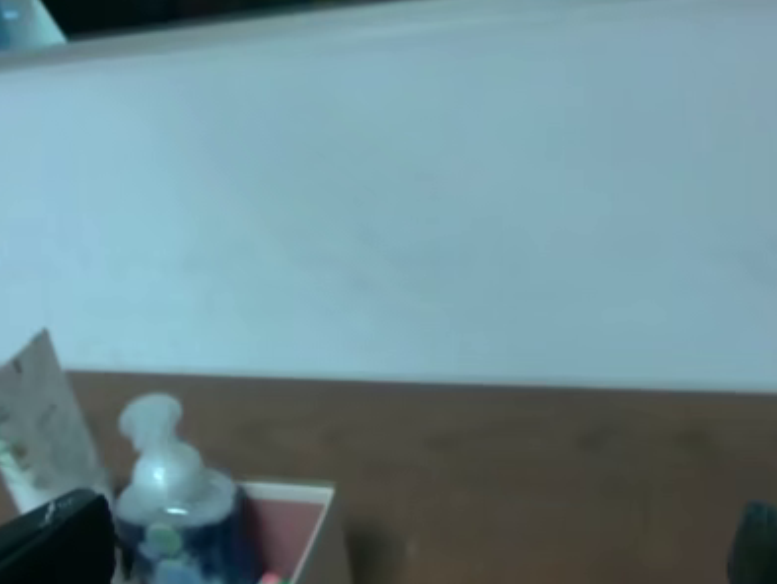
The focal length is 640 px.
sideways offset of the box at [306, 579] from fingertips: left: 6.2 cm
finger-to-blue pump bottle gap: 33.5 cm
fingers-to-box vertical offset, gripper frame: down: 21.2 cm
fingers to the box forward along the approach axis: 19.2 cm
